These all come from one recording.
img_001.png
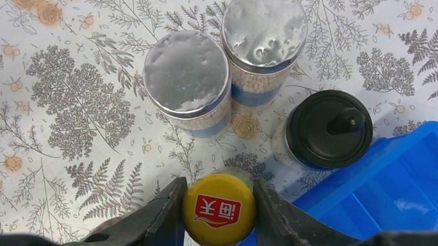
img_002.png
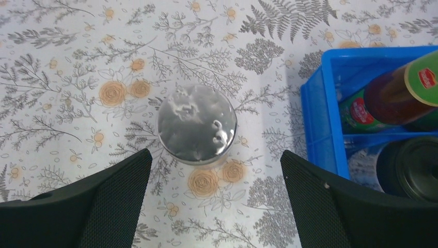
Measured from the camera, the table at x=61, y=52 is 0.337 metres away.
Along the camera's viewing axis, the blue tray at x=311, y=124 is 0.280 metres out.
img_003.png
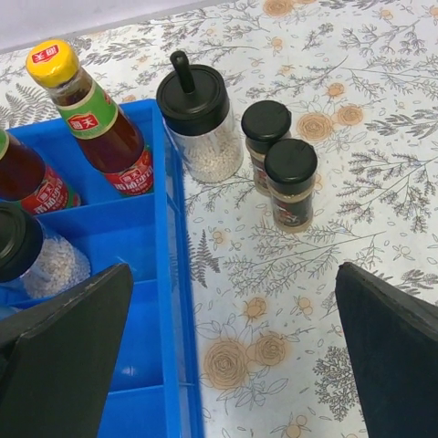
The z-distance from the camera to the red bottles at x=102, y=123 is 0.300 metres.
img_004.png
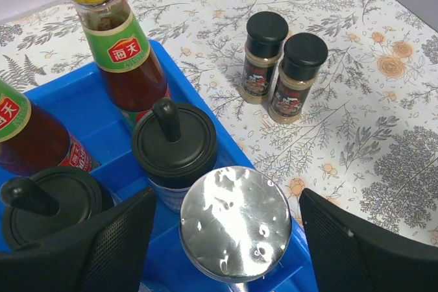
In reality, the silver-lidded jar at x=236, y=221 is 0.054 metres wide.
